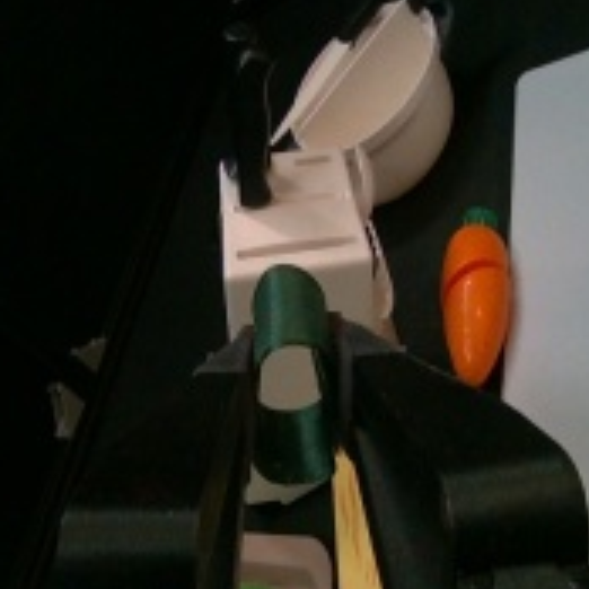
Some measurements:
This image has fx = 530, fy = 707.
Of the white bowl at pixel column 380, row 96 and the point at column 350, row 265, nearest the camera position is the point at column 350, row 265.
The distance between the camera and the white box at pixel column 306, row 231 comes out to 23.9 centimeters.
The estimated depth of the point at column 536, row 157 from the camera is 34.2 centimeters.
